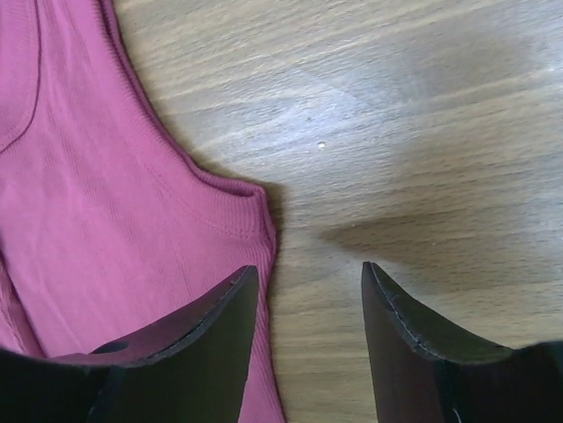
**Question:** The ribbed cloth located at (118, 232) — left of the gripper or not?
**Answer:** Yes

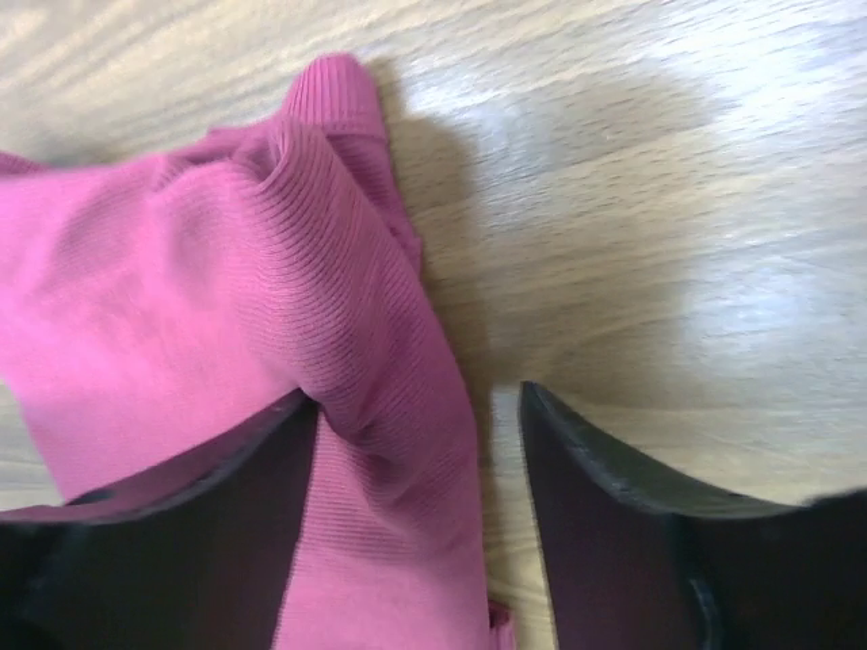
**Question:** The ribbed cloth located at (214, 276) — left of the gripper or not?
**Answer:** Yes

